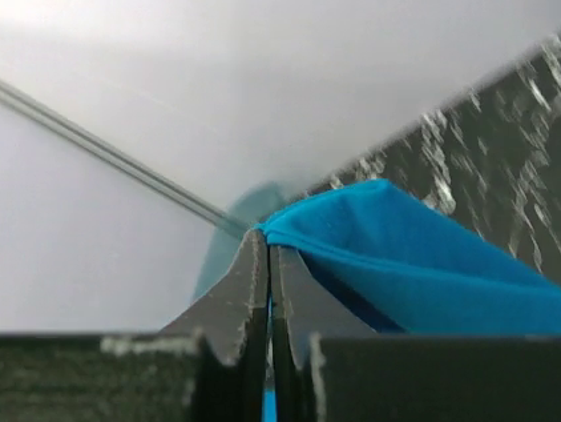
Prompt: Point [306, 4] vs point [475, 281]: is the first one farther from the camera? Answer yes or no.
Response: yes

Prompt: Is point [226, 103] or is point [157, 281] the farther one from the camera?
Response: point [157, 281]

Prompt: Along the viewing direction, how far away is point [49, 149]?
Response: 103.2 centimeters

Prompt: Tell me if point [479, 92] is beyond 200 centimeters from the camera. Answer yes or no.
Response: no

Prompt: Let me know the depth of point [307, 151].
Response: 102.1 centimeters

